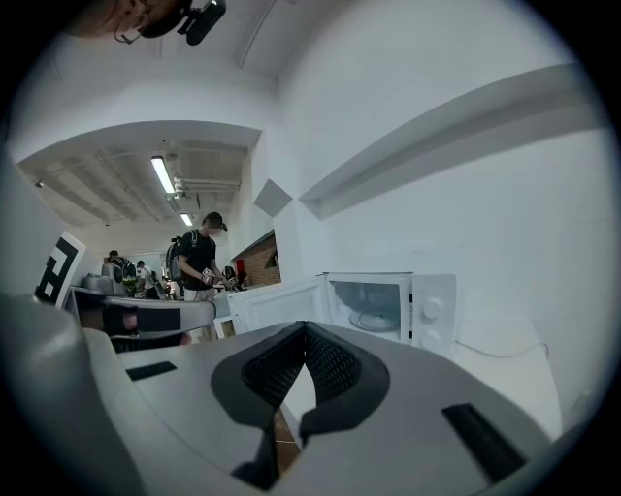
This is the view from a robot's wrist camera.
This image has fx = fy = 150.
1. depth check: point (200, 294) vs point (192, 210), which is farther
The farther one is point (192, 210).
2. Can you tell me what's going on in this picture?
A gripper with black textured fingers is in front of an open white microwave in a white-walled room, with a person in a cap and dark shirt standing in the background.
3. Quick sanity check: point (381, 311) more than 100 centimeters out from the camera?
No
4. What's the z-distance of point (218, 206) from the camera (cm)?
The camera is 390.1 centimeters from point (218, 206).
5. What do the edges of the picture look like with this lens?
Dark and rounded, like a fisheye view.
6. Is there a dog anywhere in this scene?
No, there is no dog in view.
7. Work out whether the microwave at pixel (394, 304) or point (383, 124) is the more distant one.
The microwave at pixel (394, 304) is the farther one.
